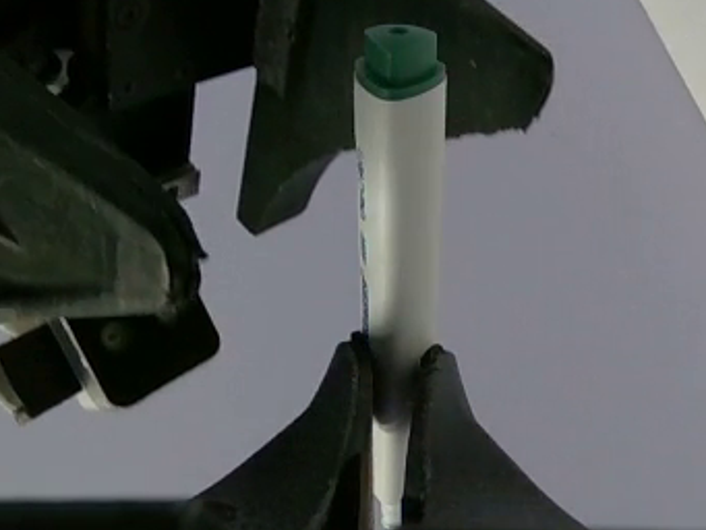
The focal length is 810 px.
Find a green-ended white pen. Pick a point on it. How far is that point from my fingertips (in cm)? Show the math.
Where the fingertips would meet: pixel (407, 368), depth ≈ 14.9 cm
Green-ended white pen: pixel (398, 71), depth ≈ 11.0 cm
Forward = object depth - fingertip depth = 11.0 - 14.9 = -3.9 cm
Right of the fingertips ≈ 0.0 cm
Down from the fingertips ≈ -4.5 cm
Distance = √(forward² + right² + down²) = √((-3.9)² + 0.0² + (-4.5)²) = 6.0 cm
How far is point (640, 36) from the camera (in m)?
0.679
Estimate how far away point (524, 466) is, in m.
0.599
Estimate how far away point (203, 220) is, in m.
0.687
